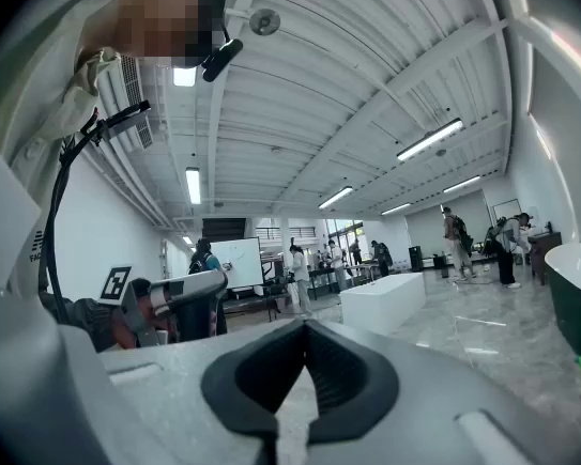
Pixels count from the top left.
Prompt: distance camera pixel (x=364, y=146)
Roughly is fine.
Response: about 2.5 m

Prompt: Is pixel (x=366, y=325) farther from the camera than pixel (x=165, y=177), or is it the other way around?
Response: pixel (x=165, y=177)

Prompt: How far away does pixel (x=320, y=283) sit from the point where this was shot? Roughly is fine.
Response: about 4.8 m

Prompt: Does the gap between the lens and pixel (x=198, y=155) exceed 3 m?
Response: no

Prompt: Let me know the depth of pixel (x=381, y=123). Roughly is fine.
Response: about 1.9 m

